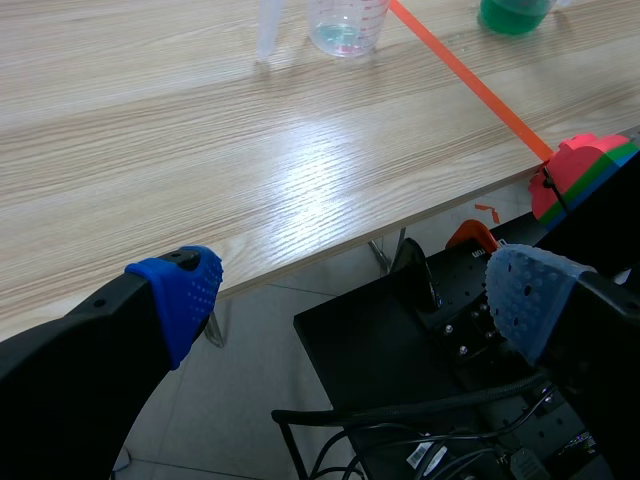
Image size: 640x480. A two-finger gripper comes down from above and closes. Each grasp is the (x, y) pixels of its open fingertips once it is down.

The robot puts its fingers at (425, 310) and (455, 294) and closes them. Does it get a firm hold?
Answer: No

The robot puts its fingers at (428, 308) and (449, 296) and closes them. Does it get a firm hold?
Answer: No

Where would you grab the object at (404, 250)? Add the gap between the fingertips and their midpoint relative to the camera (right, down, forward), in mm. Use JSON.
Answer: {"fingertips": [[410, 277], [431, 267]], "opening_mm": 33, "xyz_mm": [129, 32, 520]}

